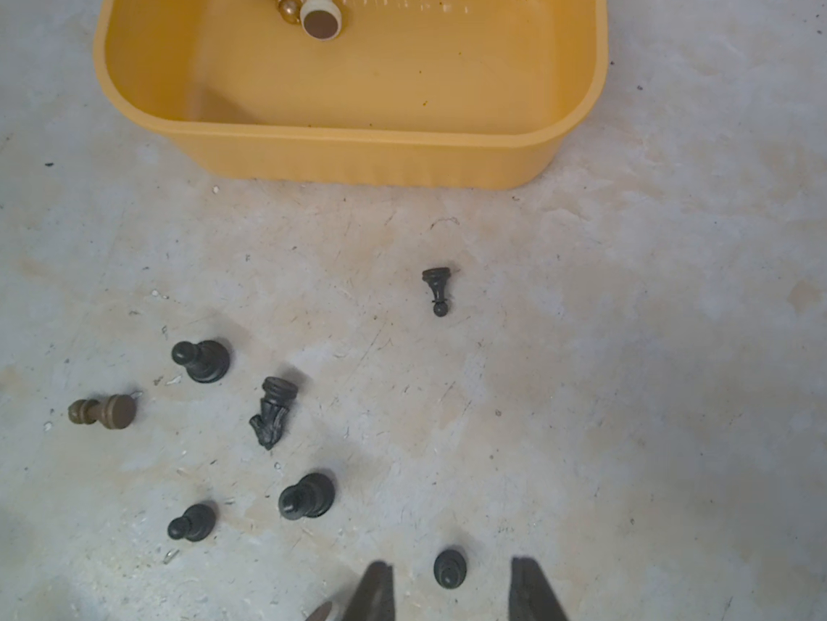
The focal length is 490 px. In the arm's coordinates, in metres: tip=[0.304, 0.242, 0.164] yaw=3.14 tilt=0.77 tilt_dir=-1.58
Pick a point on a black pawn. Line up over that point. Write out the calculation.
Black pawn: at (449, 564)
Where the gripper would land: (455, 492)
Error right in the picture ≈ -0.002 m
Error up in the picture ≈ -0.028 m
Picture right, in the arm's axes = (cos(yaw), sin(yaw)) = (cos(3.14), sin(3.14)) = (-1.000, 0.002)
Picture up, in the arm's axes = (-sin(yaw), cos(yaw)) = (-0.002, -1.000)
Move = error right · picture right + error up · picture up = -0.002 · (-1.000, 0.002) + (-0.028) · (-0.002, -1.000) = (0.002, 0.028) m
Goal = tip + move = (0.304, 0.242) + (0.002, 0.028) = (0.306, 0.270) m
Length of the move = √(0.002² + 0.028²) = 0.028 m
Lined up already (within 0.02 m)? 0.028 ≥ 0.02, so no
